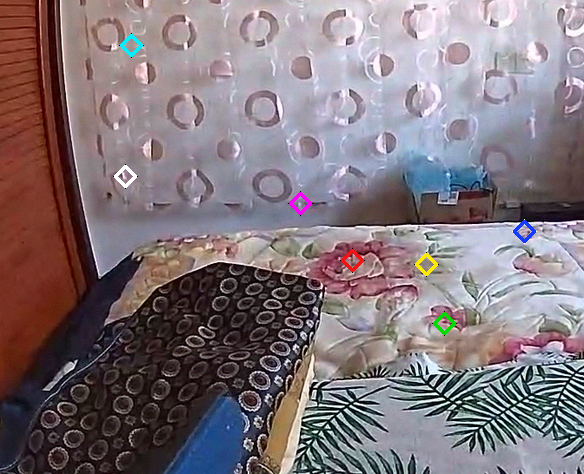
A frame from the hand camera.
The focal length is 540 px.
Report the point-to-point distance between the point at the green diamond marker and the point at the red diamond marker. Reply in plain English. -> Roughly 0.36 metres.
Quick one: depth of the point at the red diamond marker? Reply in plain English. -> I'd estimate 1.31 metres.
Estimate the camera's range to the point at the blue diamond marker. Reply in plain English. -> About 1.39 metres from the camera.
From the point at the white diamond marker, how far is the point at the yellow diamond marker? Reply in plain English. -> About 1.41 metres.
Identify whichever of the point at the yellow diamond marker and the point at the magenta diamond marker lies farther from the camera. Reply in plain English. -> That would be the point at the magenta diamond marker.
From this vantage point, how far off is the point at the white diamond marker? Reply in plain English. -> The camera is 2.17 metres from the point at the white diamond marker.
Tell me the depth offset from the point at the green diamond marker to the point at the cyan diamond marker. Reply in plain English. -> The point at the cyan diamond marker is farther by 0.98 metres.
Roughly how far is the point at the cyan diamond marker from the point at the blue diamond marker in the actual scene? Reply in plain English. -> My estimate is 1.60 metres.
